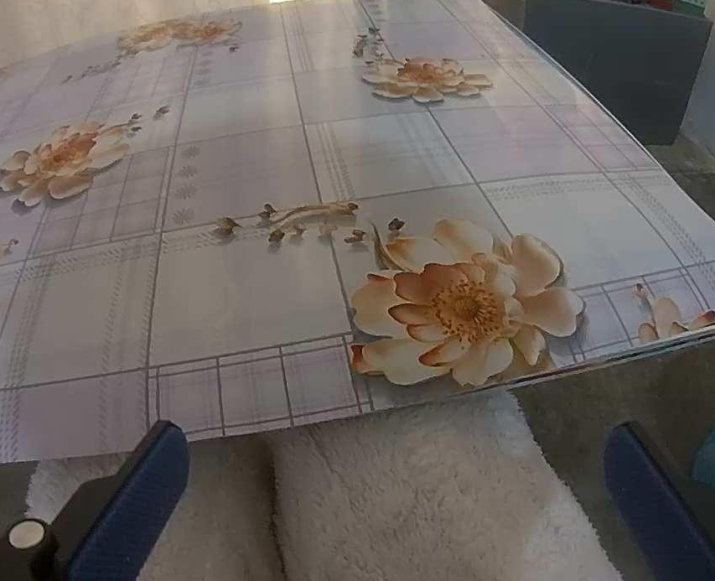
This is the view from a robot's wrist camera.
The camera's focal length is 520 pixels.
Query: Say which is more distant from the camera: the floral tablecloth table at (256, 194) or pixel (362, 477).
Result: the floral tablecloth table at (256, 194)
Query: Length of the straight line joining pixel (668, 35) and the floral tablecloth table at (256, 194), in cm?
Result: approximately 117.1 cm
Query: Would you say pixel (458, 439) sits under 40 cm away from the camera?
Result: yes
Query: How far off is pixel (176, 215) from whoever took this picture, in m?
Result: approximately 0.302 m
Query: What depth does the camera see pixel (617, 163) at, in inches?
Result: approximately 13.2 in
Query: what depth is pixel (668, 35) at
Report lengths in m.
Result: approximately 0.962 m
